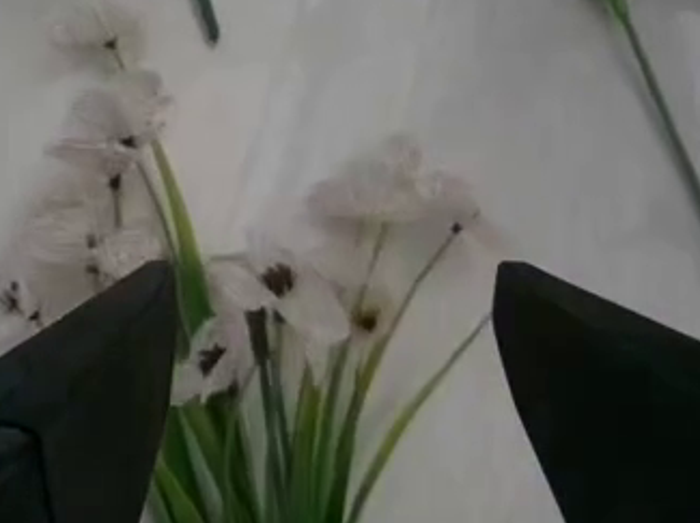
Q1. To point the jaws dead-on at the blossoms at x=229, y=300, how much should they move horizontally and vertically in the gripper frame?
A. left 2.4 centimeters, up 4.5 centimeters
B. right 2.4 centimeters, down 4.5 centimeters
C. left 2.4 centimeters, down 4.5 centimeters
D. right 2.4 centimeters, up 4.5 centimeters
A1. C. left 2.4 centimeters, down 4.5 centimeters

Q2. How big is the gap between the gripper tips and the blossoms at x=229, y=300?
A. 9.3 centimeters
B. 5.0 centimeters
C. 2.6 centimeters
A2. A. 9.3 centimeters

